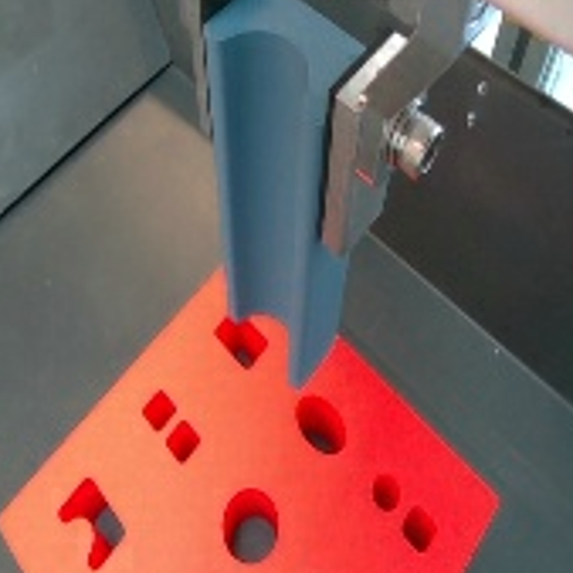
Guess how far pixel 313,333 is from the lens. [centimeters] 17.4 centimeters
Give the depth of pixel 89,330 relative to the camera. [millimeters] 442 millimeters
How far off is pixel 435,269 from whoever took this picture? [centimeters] 45.1 centimeters
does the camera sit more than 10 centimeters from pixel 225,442 Yes
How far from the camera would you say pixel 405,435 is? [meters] 0.356 meters
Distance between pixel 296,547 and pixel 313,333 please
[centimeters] 18.7 centimeters
